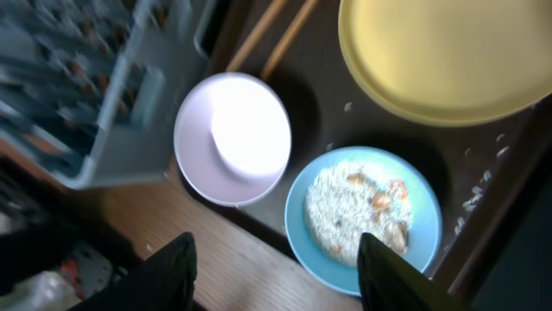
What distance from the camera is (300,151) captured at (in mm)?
284

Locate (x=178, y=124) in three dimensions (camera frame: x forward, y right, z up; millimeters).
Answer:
(273, -92, 29)

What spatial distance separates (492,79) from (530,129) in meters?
0.048

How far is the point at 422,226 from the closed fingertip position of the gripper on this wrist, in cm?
18.9

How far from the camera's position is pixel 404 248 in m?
0.241

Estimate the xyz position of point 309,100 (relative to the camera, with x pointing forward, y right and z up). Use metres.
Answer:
(0.279, 0.035, 0.053)

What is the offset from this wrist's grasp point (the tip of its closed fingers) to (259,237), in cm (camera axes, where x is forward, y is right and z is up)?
(20.4, -1.5, -5.3)

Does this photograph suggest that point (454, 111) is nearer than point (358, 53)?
Yes

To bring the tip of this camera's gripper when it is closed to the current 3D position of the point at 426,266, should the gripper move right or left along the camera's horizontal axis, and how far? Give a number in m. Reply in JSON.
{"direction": "right", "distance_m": 0.117}

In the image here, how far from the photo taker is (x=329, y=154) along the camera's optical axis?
237 mm

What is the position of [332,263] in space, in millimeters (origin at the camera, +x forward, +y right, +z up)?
(258, 55, -100)

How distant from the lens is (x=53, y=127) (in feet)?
1.099

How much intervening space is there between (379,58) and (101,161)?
10.67 inches

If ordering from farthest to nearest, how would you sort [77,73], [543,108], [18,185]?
1. [18,185]
2. [77,73]
3. [543,108]

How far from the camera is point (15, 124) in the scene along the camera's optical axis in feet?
1.021

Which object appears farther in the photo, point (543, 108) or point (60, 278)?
point (60, 278)

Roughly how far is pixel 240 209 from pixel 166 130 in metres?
0.119

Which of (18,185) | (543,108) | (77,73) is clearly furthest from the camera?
(18,185)

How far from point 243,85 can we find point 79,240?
309mm

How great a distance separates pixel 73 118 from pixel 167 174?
113mm

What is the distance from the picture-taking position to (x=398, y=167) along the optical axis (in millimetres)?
224

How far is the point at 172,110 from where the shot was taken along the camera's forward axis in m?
0.301

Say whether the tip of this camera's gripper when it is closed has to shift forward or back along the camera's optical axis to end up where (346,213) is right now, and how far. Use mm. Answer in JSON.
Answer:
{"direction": "forward", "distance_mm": 165}

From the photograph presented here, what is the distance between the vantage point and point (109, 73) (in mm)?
346

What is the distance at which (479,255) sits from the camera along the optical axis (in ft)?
0.757

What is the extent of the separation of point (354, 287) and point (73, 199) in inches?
15.47
